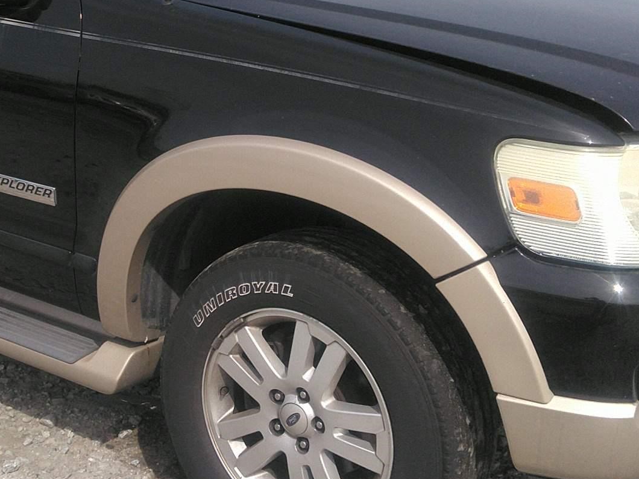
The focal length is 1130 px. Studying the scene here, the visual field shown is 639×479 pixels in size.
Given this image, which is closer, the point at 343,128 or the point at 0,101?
the point at 343,128

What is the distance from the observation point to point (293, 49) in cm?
264

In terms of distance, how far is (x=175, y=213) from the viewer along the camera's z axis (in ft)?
9.65

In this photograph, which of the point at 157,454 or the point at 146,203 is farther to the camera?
the point at 157,454

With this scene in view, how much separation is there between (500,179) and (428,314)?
14.5 inches

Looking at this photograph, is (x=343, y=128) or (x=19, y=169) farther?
(x=19, y=169)

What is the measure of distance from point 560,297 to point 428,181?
1.20 feet

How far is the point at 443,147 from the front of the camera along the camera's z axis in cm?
247

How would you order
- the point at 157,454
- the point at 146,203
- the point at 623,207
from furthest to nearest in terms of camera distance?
the point at 157,454, the point at 146,203, the point at 623,207

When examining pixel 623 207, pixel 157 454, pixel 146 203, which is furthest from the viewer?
pixel 157 454

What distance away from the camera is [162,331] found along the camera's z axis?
10.4ft

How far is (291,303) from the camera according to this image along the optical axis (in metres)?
2.70

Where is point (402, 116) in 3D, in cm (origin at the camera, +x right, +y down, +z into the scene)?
(18, -27, 251)

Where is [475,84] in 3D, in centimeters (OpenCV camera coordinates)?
(34, -34, 247)

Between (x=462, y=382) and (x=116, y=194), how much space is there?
1.01 meters

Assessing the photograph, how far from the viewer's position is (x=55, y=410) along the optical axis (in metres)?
3.71

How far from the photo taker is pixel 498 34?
266 cm

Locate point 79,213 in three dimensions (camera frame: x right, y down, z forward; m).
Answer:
(-0.65, -0.07, 3.03)

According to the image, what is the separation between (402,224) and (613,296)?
455 millimetres

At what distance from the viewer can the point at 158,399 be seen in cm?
386

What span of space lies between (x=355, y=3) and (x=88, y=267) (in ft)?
3.31

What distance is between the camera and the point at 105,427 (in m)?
3.63

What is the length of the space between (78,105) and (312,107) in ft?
2.32
